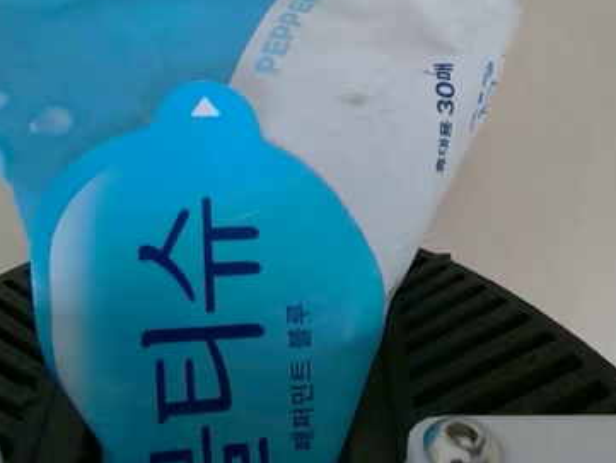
Q: What depth would a depth sensor at the camera report for pixel (x=560, y=439)? Answer in a sentence.
A: I'd say 69 mm.
Q: What's the distance from my viewpoint to pixel (x=514, y=253)? Answer in a sentence.
A: I'd say 156 mm.
Q: what is distance of pixel (x=579, y=200) to the camera
Answer in a sentence.
A: I'd say 157 mm.
Q: Is the separation between pixel (x=238, y=298) and the camera under 60 mm? (yes/no)
A: no
Q: Depth estimate for pixel (x=502, y=356), please. Tell me briefly.
A: Close to 89 mm.
Q: Does the gap between the lens and pixel (x=277, y=368) exceed 38 mm? (yes/no)
A: yes
Q: Tell me the distance between the camera and pixel (x=219, y=345). Answer in a sentence.
A: Pixel (x=219, y=345) sits about 80 mm away.
